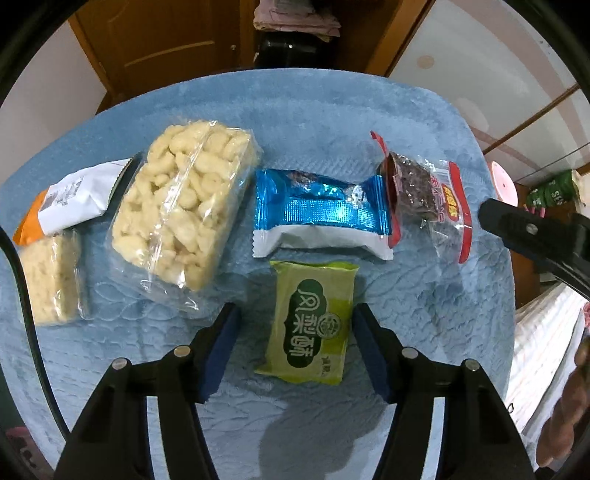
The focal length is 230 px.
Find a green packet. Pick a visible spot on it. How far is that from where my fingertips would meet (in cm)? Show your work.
Where the fingertips would meet: at (292, 309), depth: about 13.1 cm
Green packet: at (308, 342), depth: about 10.2 cm
Forward = object depth - fingertip depth = 10.2 - 13.1 = -2.9 cm
Right of the fingertips: about 0.7 cm
Down from the fingertips: about 0.9 cm
Straight-line distance = sqrt(forward^2 + right^2 + down^2) = sqrt((-2.9)^2 + 0.7^2 + 0.9^2) = 3.1 cm
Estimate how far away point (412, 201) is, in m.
0.11
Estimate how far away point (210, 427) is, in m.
0.10
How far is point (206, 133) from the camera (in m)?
0.09
